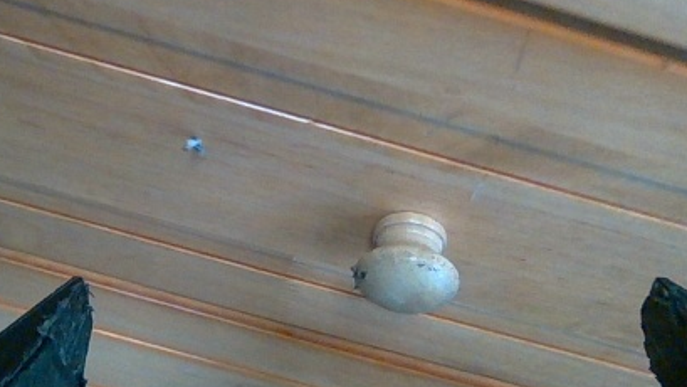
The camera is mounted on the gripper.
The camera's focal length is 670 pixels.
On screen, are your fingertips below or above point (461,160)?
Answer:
The fingertips appear below point (461,160) in the image.
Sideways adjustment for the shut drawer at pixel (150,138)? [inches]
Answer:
For the fingers to line up with the shut drawer at pixel (150,138), the hand should shift 1.7 inches left.
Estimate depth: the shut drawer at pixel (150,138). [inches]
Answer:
Measured from the camera, the shut drawer at pixel (150,138) is 6.4 inches away.
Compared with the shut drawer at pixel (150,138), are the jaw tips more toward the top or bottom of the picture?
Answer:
The jaw tips are nearer the bottom of the picture than the shut drawer at pixel (150,138).
